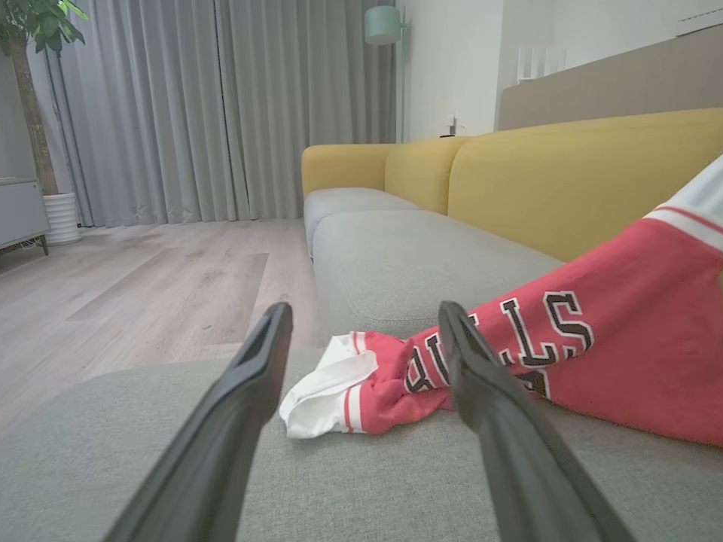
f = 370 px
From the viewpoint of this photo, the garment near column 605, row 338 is 259 mm away.
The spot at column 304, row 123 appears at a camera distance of 3430 mm.
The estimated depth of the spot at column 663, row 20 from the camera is 1217 mm.
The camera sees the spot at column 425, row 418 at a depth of 297 mm.
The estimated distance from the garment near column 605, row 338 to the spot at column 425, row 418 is 149 mm.
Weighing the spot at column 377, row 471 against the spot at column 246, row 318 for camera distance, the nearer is the spot at column 377, row 471.
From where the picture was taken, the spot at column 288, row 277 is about 1869 mm away.
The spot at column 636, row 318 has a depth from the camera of 249 mm.
